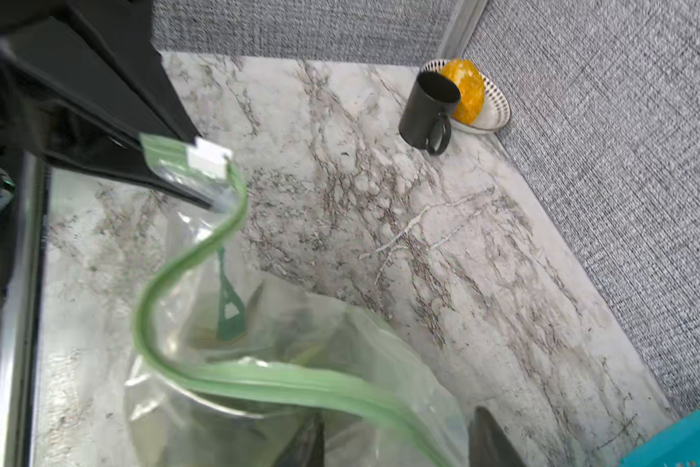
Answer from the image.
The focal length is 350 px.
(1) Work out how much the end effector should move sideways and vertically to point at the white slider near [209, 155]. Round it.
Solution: left by 0.08 meters, then up by 0.05 meters
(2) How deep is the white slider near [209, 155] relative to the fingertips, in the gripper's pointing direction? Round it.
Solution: 0.07 meters
